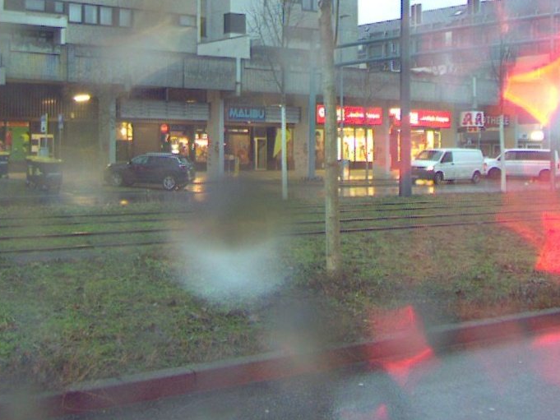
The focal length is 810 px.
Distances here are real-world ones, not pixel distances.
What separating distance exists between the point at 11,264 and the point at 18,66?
31725 mm

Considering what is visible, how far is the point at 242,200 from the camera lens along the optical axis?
1895 cm

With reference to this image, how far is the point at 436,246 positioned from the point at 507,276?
7.71 feet

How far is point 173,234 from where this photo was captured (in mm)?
11022

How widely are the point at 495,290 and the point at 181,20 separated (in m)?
54.6

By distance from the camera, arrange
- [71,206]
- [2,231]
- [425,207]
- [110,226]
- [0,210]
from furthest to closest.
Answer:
[425,207] → [71,206] → [0,210] → [110,226] → [2,231]

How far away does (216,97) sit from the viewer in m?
47.5

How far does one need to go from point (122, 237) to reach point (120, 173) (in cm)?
2733

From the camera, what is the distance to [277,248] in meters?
10.1

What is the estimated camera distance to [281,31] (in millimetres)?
22702

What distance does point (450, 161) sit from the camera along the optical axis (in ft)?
163

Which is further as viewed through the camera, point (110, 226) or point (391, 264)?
point (110, 226)

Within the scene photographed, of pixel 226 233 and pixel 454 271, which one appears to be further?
pixel 226 233

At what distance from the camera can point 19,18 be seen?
144 feet

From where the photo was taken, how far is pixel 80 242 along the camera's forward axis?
10029mm

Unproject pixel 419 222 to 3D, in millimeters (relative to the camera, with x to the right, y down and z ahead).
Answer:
(2181, 162, 14050)

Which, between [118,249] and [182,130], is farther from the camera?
[182,130]

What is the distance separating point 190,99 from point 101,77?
596 cm

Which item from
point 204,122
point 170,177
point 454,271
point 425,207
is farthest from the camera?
point 204,122

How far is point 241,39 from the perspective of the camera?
5646 centimetres

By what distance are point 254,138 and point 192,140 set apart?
284 inches

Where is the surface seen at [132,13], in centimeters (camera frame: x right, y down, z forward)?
(-1046, -1355, 5686)

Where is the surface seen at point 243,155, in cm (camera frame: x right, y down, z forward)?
(-247, -342, 5453)
